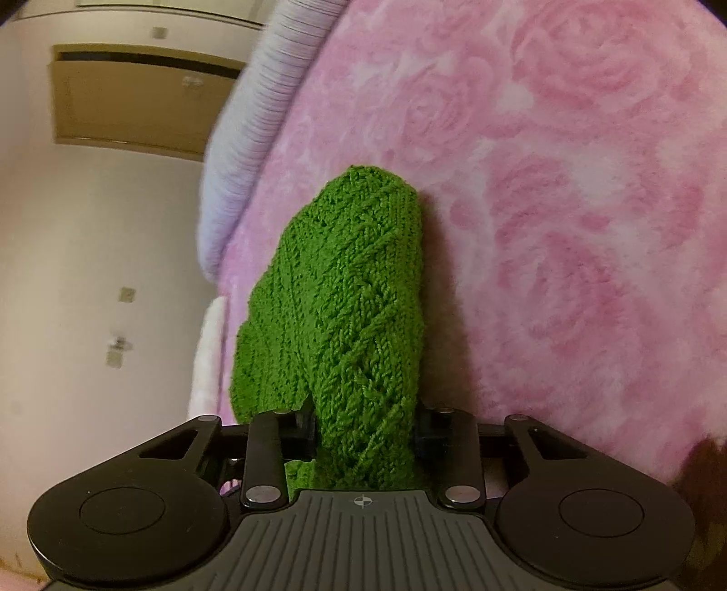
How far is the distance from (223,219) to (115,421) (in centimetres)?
131.1

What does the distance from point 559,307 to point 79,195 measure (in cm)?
251.6

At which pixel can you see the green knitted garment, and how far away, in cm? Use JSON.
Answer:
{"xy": [350, 296], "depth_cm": 12.5}

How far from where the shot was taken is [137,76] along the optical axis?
1.365 metres

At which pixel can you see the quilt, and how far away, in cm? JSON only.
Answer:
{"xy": [259, 118], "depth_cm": 61.9}

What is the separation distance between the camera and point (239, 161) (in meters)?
0.722

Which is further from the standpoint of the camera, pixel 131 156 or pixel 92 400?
pixel 131 156

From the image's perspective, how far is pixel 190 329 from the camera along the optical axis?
1.741 meters

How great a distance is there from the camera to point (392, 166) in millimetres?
225

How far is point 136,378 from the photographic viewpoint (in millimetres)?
1520

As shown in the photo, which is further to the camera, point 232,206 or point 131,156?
point 131,156

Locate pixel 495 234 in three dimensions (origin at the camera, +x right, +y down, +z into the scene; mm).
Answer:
(60, -33, 131)

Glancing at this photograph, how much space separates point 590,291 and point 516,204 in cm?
5.0

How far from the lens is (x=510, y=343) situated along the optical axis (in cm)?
11.8

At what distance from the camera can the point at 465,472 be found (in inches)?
2.54

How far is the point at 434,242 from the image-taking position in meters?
0.167

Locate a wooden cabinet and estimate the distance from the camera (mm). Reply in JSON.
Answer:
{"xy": [136, 96], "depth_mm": 1500}

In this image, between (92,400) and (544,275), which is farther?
(92,400)

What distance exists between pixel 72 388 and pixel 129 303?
1.971 feet

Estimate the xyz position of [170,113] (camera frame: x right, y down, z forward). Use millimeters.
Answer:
(-1194, -1307, 1697)
